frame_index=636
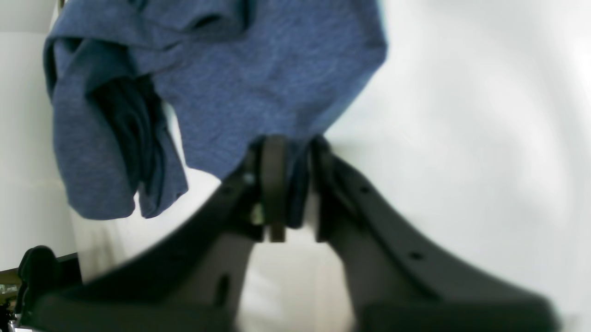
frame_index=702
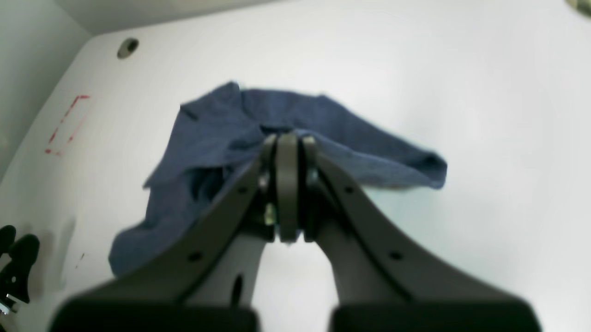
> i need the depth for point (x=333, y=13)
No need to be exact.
About 17 inches
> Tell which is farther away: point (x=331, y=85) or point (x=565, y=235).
Point (x=331, y=85)
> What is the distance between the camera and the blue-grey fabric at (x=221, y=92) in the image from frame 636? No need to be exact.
About 7 inches
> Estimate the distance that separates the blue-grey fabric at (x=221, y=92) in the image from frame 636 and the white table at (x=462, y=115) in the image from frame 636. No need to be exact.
About 6 inches
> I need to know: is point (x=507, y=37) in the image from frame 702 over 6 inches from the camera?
Yep
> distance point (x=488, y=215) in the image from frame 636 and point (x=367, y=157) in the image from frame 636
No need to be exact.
About 2 inches
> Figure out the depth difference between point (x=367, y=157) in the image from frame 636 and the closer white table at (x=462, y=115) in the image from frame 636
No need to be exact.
About 1 inch
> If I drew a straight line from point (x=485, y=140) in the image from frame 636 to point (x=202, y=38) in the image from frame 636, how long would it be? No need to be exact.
About 7 inches
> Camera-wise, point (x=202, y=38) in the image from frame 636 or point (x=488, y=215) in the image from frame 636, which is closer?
Point (x=488, y=215) in the image from frame 636
